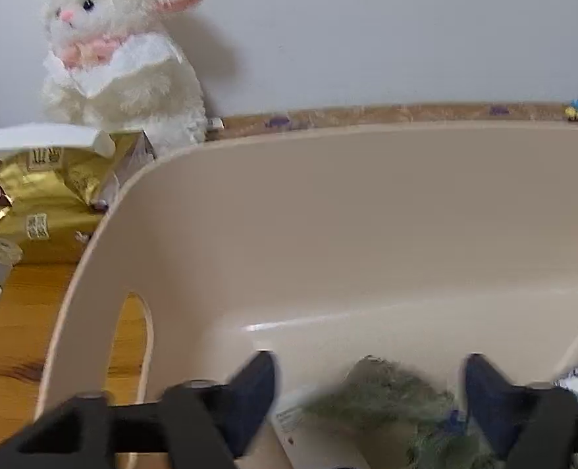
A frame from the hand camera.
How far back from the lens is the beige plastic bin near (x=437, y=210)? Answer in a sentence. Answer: Relative to the camera, the beige plastic bin near (x=437, y=210) sits at a depth of 25.0 cm.
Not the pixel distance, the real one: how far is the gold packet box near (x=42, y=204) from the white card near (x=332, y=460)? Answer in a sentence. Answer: The distance separating the gold packet box near (x=42, y=204) and the white card near (x=332, y=460) is roughly 27.6 cm.
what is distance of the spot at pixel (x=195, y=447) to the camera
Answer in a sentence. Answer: The distance from the camera to the spot at pixel (x=195, y=447) is 7.7 cm.
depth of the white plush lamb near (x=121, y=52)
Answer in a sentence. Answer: The z-distance from the camera to the white plush lamb near (x=121, y=52) is 36.6 cm.
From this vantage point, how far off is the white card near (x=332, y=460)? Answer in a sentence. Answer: Measured from the camera, the white card near (x=332, y=460) is 20.6 cm away.
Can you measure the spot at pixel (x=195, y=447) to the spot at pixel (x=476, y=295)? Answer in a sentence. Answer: The actual distance between the spot at pixel (x=195, y=447) and the spot at pixel (x=476, y=295) is close to 24.2 cm.
